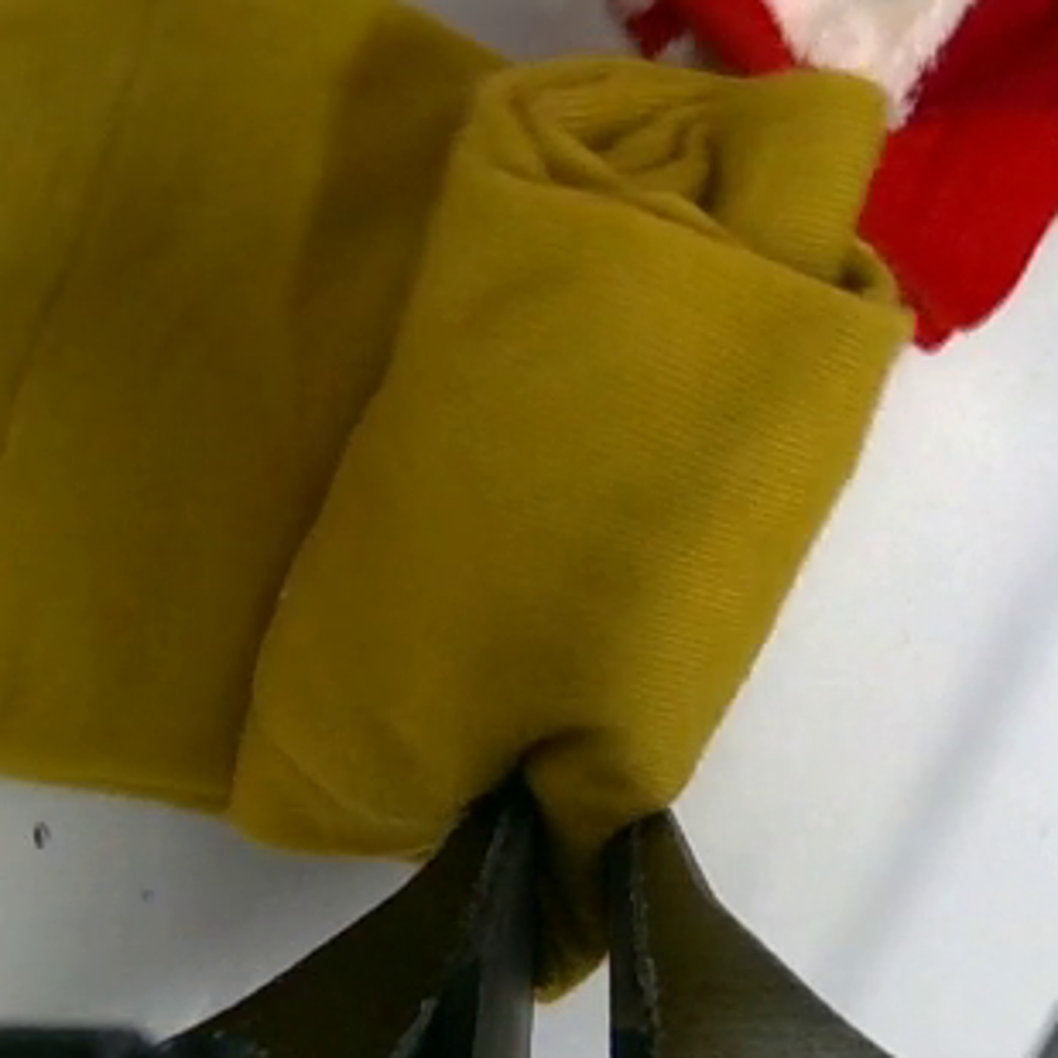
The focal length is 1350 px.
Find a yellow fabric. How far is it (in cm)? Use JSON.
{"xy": [303, 419], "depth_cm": 13.3}
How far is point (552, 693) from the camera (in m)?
0.121
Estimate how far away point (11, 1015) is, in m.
0.140
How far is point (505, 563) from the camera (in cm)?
11.8
